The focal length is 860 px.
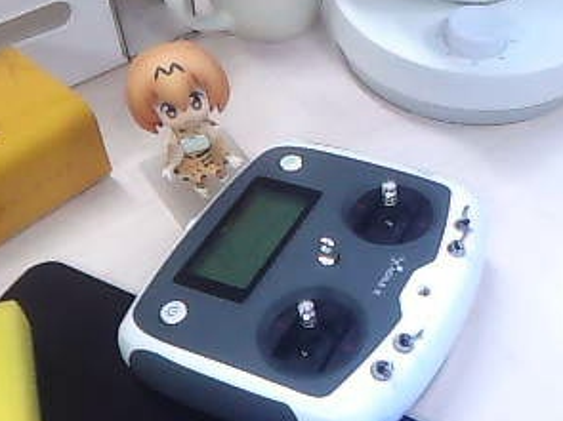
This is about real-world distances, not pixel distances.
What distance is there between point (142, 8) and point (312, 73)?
0.122 meters

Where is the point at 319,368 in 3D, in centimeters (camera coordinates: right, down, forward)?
(1.7, 7.4, 40.3)

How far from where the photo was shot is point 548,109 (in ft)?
1.912

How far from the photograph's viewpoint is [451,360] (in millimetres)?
463

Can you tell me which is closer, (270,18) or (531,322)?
(531,322)

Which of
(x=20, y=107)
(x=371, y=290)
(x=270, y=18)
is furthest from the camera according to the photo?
(x=270, y=18)

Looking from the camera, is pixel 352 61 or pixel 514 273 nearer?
pixel 514 273

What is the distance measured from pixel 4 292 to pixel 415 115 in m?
0.281

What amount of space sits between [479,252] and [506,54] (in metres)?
0.168

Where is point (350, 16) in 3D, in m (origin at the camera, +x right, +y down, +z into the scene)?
(0.047, -0.130, 0.590)

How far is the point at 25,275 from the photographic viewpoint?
1.699 ft

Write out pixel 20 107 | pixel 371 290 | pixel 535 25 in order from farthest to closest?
pixel 535 25
pixel 20 107
pixel 371 290

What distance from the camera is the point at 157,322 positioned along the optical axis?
17.27 inches

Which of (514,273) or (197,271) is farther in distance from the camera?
(514,273)

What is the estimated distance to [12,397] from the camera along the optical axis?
1.407ft

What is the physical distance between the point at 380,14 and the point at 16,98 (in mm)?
233

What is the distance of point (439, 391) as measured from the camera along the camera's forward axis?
451mm

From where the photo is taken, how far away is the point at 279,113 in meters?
0.600

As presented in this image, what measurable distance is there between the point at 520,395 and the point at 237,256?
0.550 ft

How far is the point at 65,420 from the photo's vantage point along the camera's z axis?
45.3 centimetres

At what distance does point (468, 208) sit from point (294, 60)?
0.223 meters

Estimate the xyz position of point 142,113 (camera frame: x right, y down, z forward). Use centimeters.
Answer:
(-7.7, -5.4, 50.7)

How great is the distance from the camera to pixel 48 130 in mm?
515
